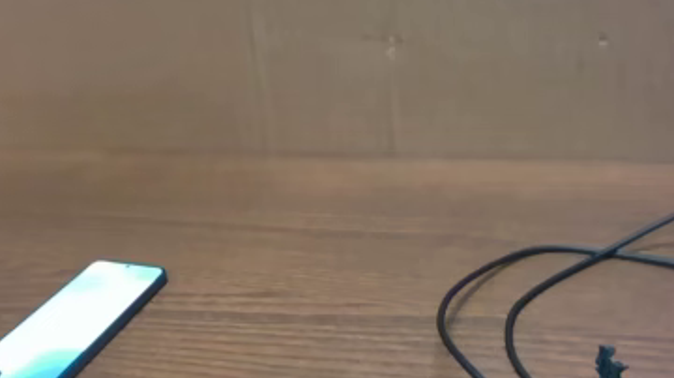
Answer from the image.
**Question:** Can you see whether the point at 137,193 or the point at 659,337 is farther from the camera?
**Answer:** point at 137,193

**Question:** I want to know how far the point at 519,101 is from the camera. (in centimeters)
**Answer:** 59.7

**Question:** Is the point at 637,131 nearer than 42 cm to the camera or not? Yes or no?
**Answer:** no

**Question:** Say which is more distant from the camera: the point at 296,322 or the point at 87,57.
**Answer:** point at 87,57

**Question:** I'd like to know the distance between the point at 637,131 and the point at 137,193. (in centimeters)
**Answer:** 49.7

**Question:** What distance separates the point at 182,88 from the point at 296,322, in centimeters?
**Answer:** 38.7

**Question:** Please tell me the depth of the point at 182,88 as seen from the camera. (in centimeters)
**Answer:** 70.2

